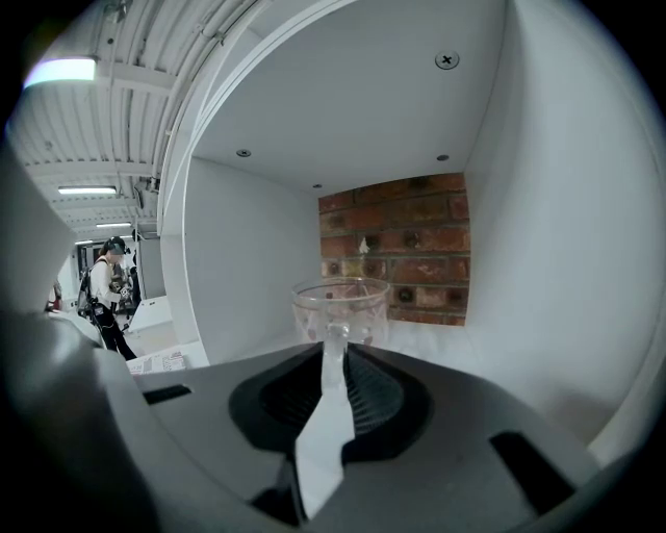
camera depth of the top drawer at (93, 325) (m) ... can't see any top drawer
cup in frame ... yes
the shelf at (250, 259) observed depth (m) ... 0.18
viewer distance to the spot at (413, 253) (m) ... 0.30
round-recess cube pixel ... round-recess cube not found
